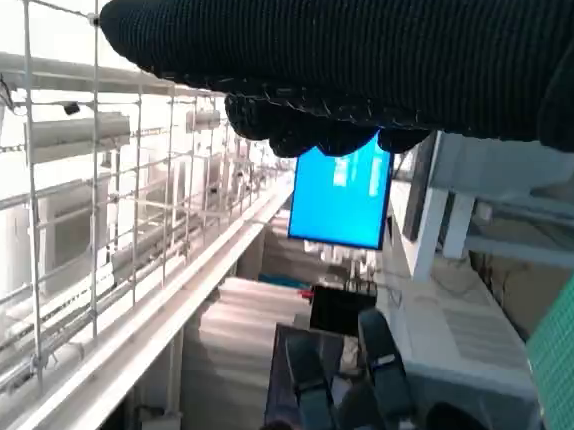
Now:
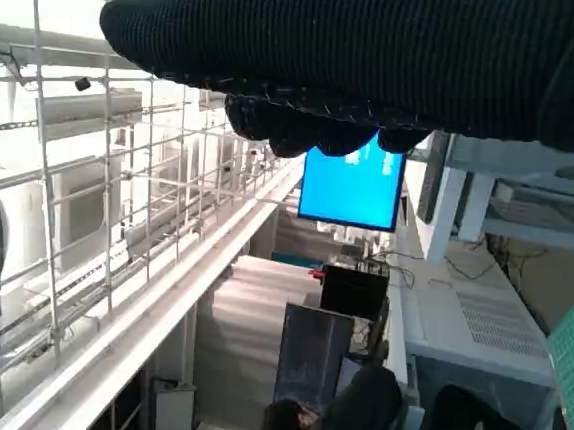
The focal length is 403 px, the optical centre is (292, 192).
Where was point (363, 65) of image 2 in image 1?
on the gripper
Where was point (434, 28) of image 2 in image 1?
on the gripper
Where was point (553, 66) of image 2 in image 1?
on the gripper
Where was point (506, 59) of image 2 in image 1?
on the gripper
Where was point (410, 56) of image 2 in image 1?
on the gripper
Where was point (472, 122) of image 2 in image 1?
on the gripper
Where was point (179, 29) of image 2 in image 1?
on the gripper
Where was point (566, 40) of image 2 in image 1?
on the gripper
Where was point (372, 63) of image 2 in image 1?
on the gripper
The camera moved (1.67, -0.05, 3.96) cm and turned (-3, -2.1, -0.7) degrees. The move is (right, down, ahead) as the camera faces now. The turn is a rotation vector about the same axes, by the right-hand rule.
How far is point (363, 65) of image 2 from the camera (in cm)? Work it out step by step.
Same point in image 1: it moves with the camera, so can't triangulate
Depth by eye ≈ 5.9 cm
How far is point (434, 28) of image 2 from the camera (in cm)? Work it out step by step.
Same point in image 1: it moves with the camera, so can't triangulate
Depth by eye ≈ 5.4 cm
